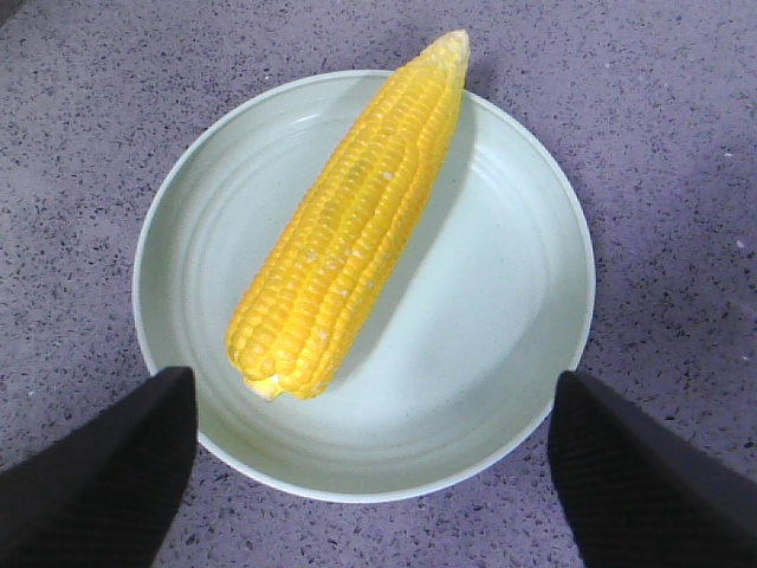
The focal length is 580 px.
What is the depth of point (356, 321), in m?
0.229
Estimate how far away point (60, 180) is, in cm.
29.9
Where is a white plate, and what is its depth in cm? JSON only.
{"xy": [442, 385], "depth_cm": 25.2}
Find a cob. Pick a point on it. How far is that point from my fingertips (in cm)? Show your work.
Where the fingertips would meet: at (376, 407), depth: about 12.0 cm
Cob: at (303, 310), depth: about 21.6 cm
Forward = object depth - fingertip depth = 21.6 - 12.0 = 9.6 cm
Right of the fingertips: about -2.7 cm
Down from the fingertips: about -1.2 cm
Total distance = sqrt(forward^2 + right^2 + down^2) = sqrt(9.6^2 + (-2.7)^2 + (-1.2)^2) = 10.0 cm
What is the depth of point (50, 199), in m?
0.295
